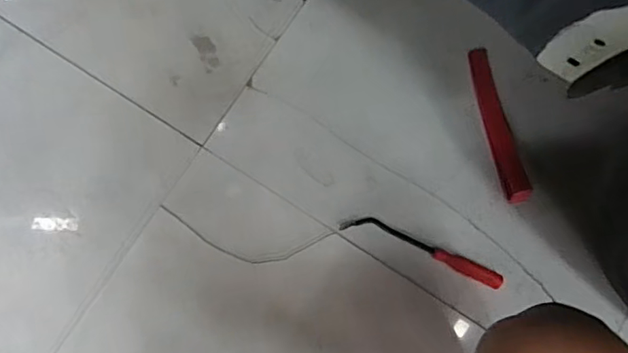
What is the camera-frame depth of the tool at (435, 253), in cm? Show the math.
Edge pixels: (346, 221), (504, 282)
Physical size across the line of sight ≈ 22.5 cm
Size in the image = √((504 - 346)² + (282 - 221)²) = 169 px
Focal length ≈ 540 px
Distance from the camera = focal length × physical size / size in the image = 540 × 22.5 / 169 = 71.9 cm
